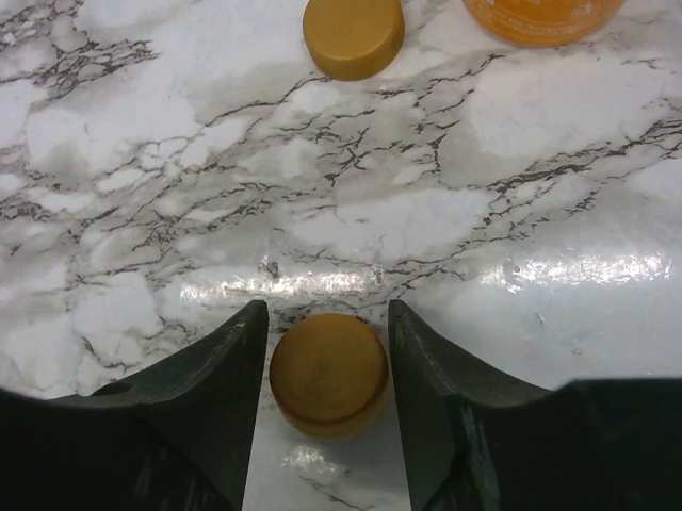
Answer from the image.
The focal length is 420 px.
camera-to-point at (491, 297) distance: 146 mm
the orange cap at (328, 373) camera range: 134 mm
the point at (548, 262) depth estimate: 144 mm
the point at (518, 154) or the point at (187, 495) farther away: the point at (518, 154)
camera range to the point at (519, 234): 147 mm
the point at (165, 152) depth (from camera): 184 mm
